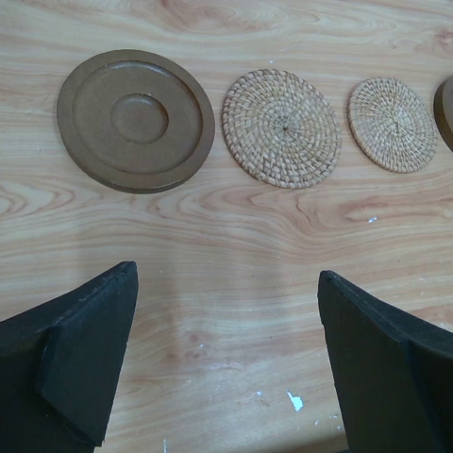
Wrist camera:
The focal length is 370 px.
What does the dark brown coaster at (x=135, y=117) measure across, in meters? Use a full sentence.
Side to side, the width of the dark brown coaster at (x=135, y=117) is about 0.109 meters.
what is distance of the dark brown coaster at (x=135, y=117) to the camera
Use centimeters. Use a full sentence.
From the lens, the dark brown coaster at (x=135, y=117) is about 26.5 centimeters away.
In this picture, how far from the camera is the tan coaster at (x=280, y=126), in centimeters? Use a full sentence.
From where the picture was taken, the tan coaster at (x=280, y=126) is about 30.1 centimeters away.
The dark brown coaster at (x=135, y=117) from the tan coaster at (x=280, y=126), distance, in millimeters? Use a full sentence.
A straight line from the dark brown coaster at (x=135, y=117) to the tan coaster at (x=280, y=126) would be 116 millimeters long.
